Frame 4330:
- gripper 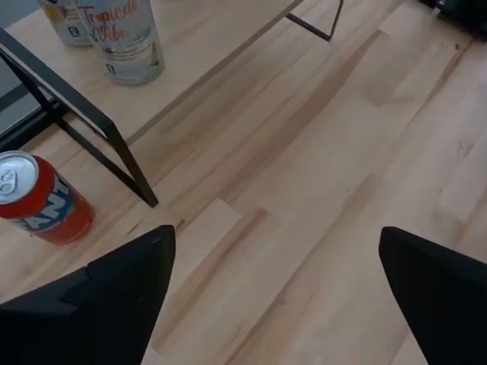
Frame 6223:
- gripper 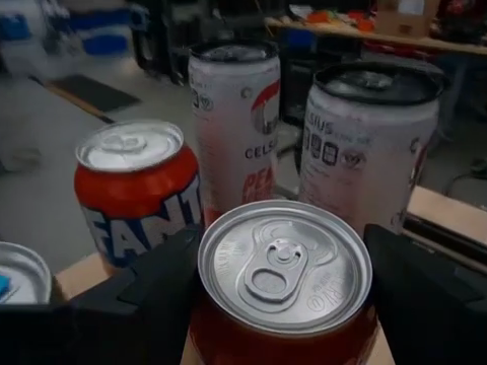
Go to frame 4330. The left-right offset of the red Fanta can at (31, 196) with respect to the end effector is 20.7 centimetres left.
